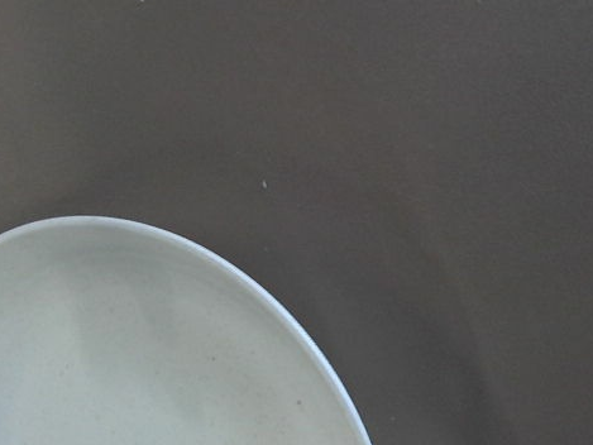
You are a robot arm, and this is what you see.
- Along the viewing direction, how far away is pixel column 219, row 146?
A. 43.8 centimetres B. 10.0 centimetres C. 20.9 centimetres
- C
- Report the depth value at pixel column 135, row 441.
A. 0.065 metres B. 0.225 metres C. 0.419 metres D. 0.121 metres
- B
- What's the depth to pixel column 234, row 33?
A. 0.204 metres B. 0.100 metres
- A
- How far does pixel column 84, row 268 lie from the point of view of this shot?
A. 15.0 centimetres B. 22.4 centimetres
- B
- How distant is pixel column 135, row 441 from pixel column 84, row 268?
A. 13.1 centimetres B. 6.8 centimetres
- B
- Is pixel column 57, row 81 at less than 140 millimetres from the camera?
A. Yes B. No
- B
